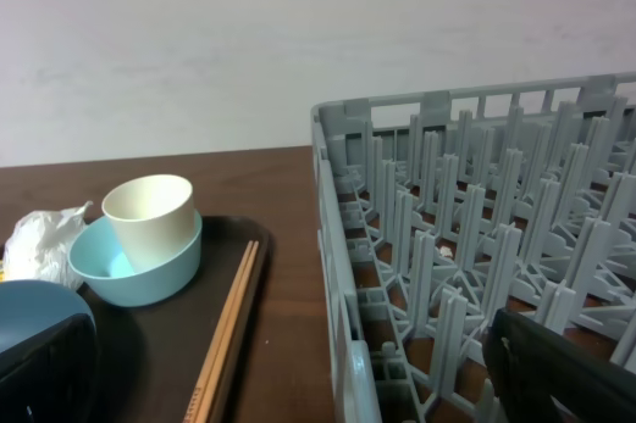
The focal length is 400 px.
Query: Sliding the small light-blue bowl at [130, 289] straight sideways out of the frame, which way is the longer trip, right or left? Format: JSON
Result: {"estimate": "right"}
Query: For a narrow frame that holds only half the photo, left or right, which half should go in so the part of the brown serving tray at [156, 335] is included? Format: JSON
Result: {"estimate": "left"}
